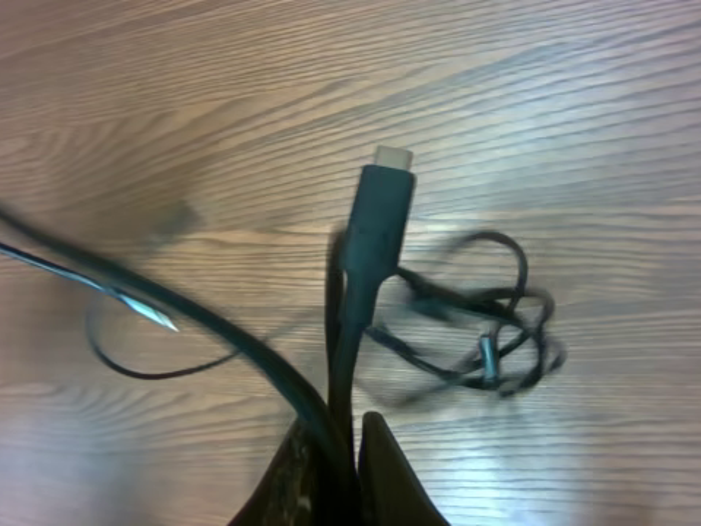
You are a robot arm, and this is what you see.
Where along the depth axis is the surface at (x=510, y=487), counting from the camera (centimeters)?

39.8 cm

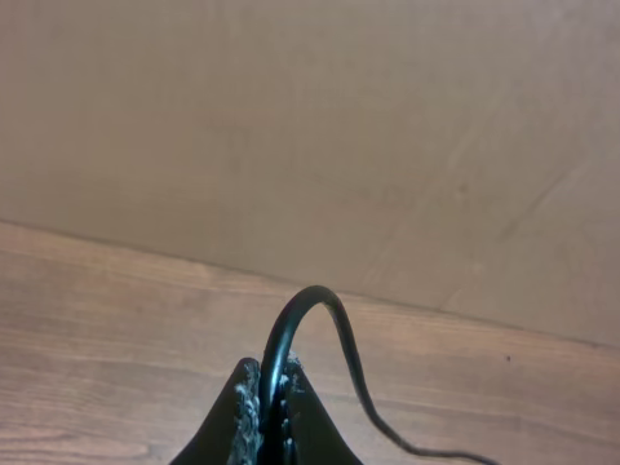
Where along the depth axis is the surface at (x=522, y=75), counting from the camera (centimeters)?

42.7 cm

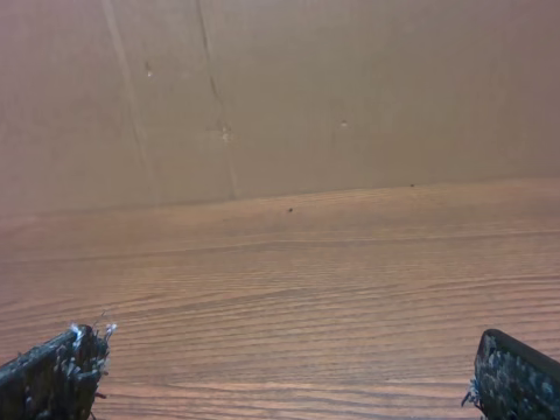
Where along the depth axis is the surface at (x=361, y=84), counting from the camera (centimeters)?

56.0 cm

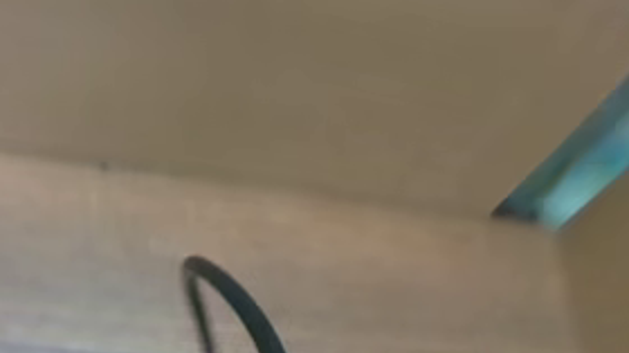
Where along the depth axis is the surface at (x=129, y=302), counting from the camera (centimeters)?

56.5 cm

